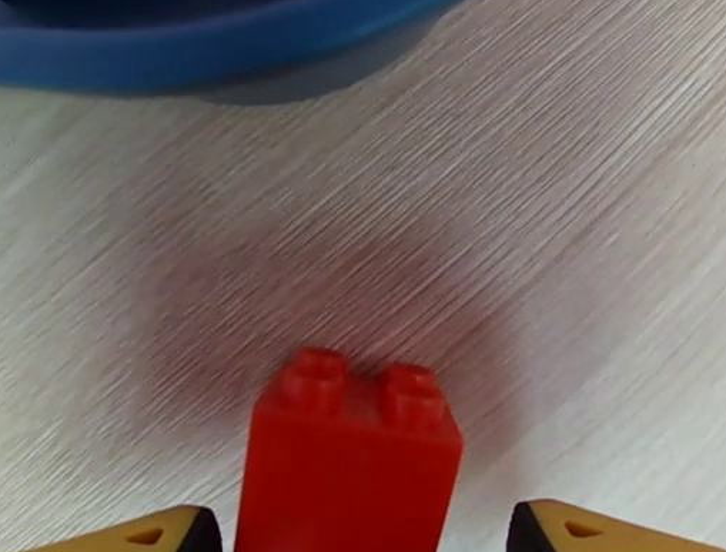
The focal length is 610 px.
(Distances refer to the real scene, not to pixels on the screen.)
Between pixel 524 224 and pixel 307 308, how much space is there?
0.146 feet

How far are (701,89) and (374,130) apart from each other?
7.3 cm

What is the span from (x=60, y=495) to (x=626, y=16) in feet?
0.542

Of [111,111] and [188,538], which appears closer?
[188,538]

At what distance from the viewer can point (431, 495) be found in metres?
0.084

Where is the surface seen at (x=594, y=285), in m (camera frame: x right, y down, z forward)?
(0.046, 0.002, 0.114)

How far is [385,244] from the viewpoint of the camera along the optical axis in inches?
4.48

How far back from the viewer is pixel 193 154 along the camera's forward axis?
0.113 meters

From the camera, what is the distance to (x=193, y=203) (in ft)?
0.373

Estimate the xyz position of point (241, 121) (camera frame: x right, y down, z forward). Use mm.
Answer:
(-23, -30, 112)

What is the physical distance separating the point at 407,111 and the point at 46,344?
90 mm

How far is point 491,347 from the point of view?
0.115m

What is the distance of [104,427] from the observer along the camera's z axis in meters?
0.118

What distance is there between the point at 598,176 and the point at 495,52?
0.105ft

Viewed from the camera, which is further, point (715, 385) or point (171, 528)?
point (715, 385)

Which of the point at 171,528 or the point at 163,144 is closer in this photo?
the point at 171,528

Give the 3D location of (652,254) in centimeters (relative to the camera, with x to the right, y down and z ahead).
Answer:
(5.9, -0.4, 11.3)

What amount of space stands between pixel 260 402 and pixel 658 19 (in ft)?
0.362

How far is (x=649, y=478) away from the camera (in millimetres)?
116

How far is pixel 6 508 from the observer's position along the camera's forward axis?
120 millimetres

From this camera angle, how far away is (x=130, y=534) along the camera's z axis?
7.8 centimetres
